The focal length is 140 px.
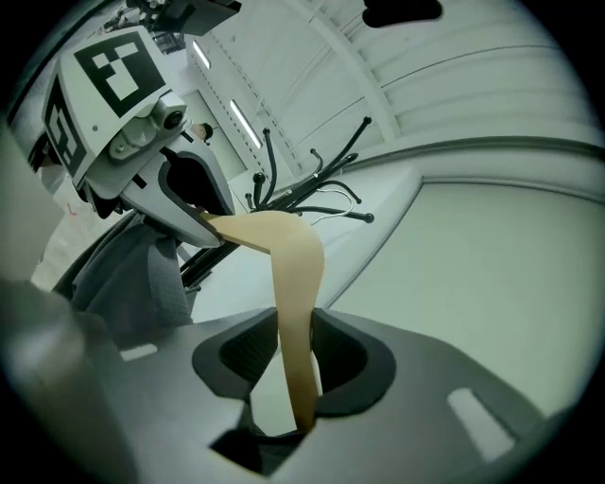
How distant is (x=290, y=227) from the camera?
0.126 meters

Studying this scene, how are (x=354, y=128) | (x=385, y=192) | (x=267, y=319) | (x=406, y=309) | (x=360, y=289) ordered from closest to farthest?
(x=267, y=319) → (x=406, y=309) → (x=360, y=289) → (x=385, y=192) → (x=354, y=128)

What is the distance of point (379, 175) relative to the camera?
1.039 meters

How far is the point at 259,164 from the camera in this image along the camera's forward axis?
4.106 m

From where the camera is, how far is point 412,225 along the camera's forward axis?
2.223 ft

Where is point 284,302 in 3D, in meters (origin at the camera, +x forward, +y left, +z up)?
(0.106, 0.014, -0.049)

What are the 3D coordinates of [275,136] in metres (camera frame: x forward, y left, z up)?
(2.403, 0.509, 1.996)

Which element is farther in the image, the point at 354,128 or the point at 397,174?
the point at 354,128

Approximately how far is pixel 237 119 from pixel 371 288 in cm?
495.4

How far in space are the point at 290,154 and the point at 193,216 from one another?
301.4 cm

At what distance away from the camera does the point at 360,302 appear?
0.525 m

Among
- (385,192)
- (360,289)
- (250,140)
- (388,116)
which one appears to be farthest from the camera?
(250,140)

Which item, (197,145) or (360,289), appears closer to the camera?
(197,145)

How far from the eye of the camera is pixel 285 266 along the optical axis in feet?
0.377

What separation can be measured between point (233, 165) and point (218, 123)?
1577 mm

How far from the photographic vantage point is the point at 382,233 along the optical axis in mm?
690

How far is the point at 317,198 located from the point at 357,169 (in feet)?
2.363

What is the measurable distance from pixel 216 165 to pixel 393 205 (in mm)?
861

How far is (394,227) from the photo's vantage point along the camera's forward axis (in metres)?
0.745

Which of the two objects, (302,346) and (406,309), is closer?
(302,346)

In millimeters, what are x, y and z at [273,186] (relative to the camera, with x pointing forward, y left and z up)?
(352, 73, 136)

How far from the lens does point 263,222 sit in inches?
5.26

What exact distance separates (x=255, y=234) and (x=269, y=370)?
61.6 cm
